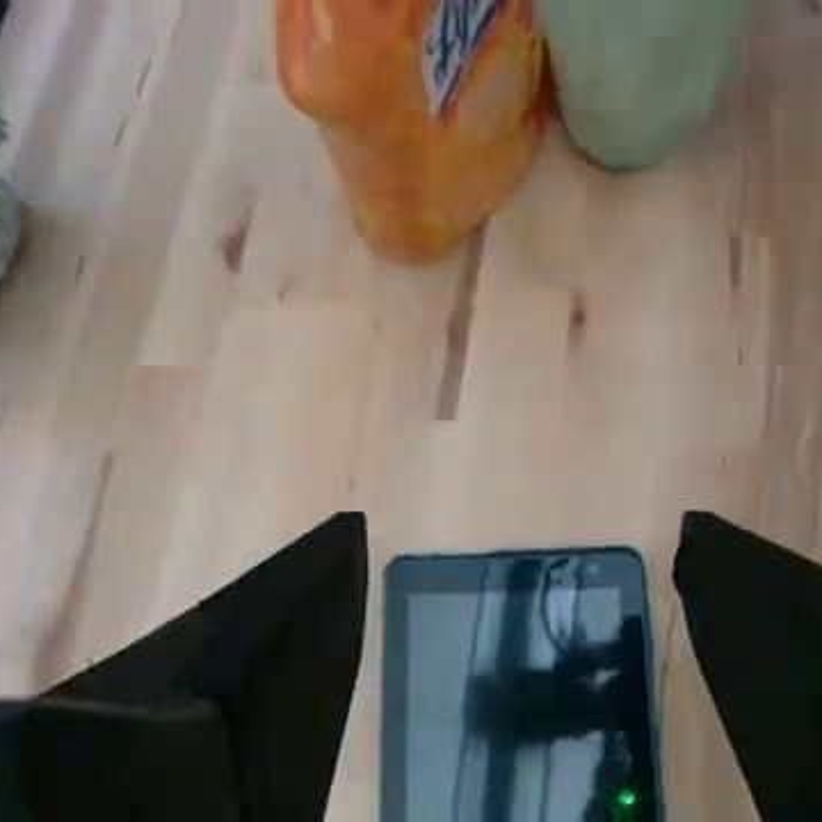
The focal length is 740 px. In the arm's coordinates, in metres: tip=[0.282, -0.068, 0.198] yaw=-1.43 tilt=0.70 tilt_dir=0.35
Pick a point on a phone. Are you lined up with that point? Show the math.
Phone: pixel (517, 626)
Where the gripper would land, going straight down: (581, 631)
Offset right in the image: about -0.028 m
Offset up in the image: about 0.003 m
Image right, in the arm's axes = (cos(yaw), sin(yaw)) = (cos(-1.43), sin(-1.43)) = (0.140, -0.990)
Image up, in the arm's axes = (-sin(yaw), cos(yaw)) = (0.990, 0.140)
Move = offset right * image right + offset up * image up = -0.028 * (0.140, -0.990) + 0.003 * (0.990, 0.140) = (-0.001, 0.028) m
Goal = tip + move = (0.282, -0.068) + (-0.001, 0.028) = (0.281, -0.040) m
Distance to move = sqrt((-0.001)^2 + 0.028^2) = 0.028 m
Lined up (within 0.02 m)? 0.028 >= 0.02, so no
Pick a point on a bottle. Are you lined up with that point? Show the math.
Bottle: pixel (409, 71)
Where the gripper would land, going straight down: (581, 631)
Offset right in the image: about -0.050 m
Offset up in the image: about 0.200 m
Image right, in the arm's axes = (cos(yaw), sin(yaw)) = (cos(-1.43), sin(-1.43)) = (0.140, -0.990)
Image up, in the arm's axes = (-sin(yaw), cos(yaw)) = (0.990, 0.140)
Move = offset right * image right + offset up * image up = -0.050 * (0.140, -0.990) + 0.200 * (0.990, 0.140) = (0.191, 0.078) m
Goal = tip + move = (0.282, -0.068) + (0.191, 0.078) = (0.473, 0.010) m
Distance to move = sqrt(0.191^2 + 0.078^2) = 0.206 m
Lined up (within 0.02 m)? 0.206 >= 0.02, so no
